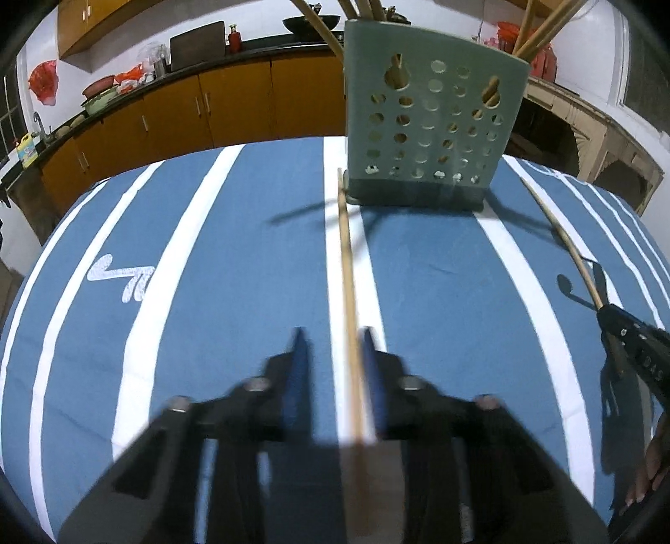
Input: depth of the spot at pixel 483,279
Report lengths in cm. Leave out the unit.
Output: 15.6
Input: Need depth of the spot at pixel 477,107 from the camera. Report lengths in cm. Leave out the unit.
Output: 13.0
Input: Please report the distance between the lens and the spot at pixel 467,139. Report lengths in cm. Leave out the unit.
Output: 15.4
Input: Say how far the spot at pixel 483,279 is from the spot at pixel 292,260. Report lengths in cm. Leave out the unit.
Output: 13.0
